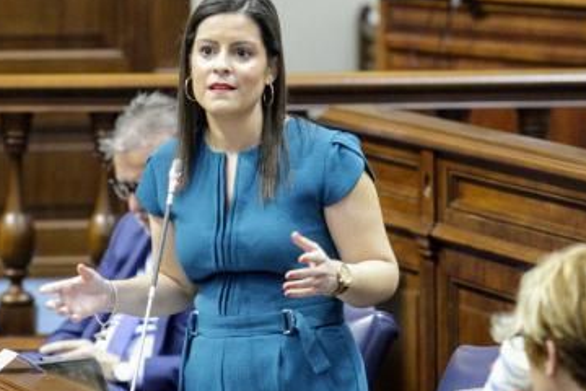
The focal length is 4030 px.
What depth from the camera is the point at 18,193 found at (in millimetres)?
10644

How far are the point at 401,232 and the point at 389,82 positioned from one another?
1298mm

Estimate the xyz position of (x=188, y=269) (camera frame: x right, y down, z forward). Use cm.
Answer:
(-17, 12, 634)

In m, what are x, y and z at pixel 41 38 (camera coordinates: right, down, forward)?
(-0.85, -0.53, 13.56)

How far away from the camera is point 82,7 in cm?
1352

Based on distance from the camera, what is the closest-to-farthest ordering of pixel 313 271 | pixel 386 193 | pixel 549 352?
pixel 549 352
pixel 313 271
pixel 386 193

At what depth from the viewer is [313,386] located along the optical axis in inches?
246

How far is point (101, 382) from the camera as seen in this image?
7.16 meters

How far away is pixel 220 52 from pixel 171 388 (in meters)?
2.07

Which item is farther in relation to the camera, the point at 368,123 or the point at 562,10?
the point at 562,10

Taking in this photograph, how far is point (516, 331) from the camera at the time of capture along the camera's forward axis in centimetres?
465

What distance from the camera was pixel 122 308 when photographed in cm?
643

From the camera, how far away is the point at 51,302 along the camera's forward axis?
624 cm

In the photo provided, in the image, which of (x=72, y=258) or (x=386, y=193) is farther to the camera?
(x=72, y=258)

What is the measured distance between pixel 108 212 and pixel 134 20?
2.83 meters

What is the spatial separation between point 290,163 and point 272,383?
341mm

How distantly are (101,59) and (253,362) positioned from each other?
7.33 metres

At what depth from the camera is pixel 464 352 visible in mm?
7372

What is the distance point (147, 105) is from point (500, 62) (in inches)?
215

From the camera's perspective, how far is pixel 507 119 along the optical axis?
42.4ft

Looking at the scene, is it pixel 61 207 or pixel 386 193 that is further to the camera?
pixel 61 207

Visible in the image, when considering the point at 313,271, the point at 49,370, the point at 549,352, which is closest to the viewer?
the point at 549,352

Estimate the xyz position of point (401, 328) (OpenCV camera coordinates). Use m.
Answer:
(0.25, 0.31, 9.34)
